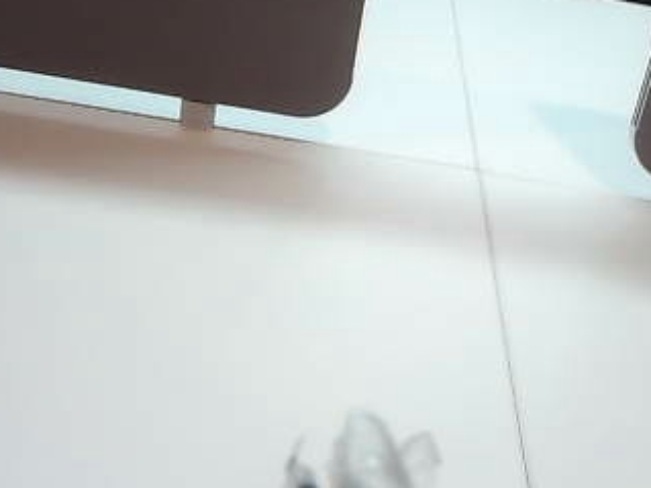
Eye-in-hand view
The spot at pixel (598, 94) has a depth from the camera of 0.85 m.
Measured point to point, the spot at pixel (266, 313) and the spot at pixel (598, 94) are 0.51 m apart.
The spot at pixel (90, 290) and the spot at pixel (401, 64) differ in depth, and the closer of them is the spot at pixel (90, 290).
From the viewpoint of this photo, the spot at pixel (235, 393) is 0.40 m away.
The distance between the lens and the spot at pixel (141, 337) is 0.43 m.
The vector from the spot at pixel (27, 317) to the spot at pixel (141, 337) has a length of 0.05 m.
